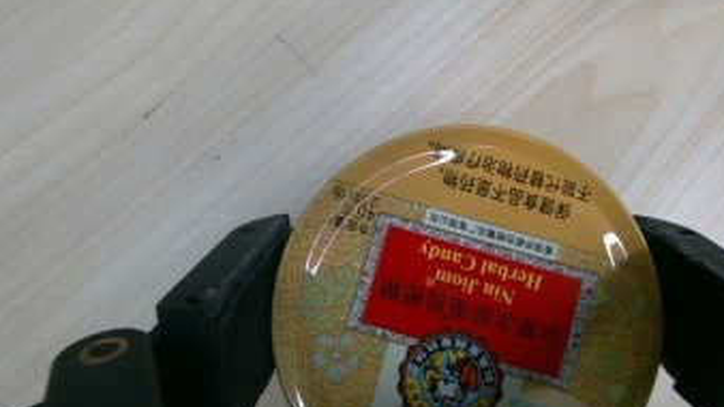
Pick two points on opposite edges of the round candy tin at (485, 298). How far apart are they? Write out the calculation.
Real span ≈ 6.6 cm
Endpoints: (275, 298), (658, 298)
Apparent span = 658 - 275 = 383 px
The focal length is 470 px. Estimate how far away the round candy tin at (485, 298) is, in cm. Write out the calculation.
Distance from the camera = focal length * real span / apparent span = 470 * 6.6 / 383 = 8.1 cm
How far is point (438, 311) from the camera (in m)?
0.08
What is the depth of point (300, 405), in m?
0.08
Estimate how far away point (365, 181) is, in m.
0.08
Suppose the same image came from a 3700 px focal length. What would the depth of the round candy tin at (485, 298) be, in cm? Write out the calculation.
Distance from the camera = focal length * real span / apparent span = 3700 * 6.6 / 383 = 63.8 cm
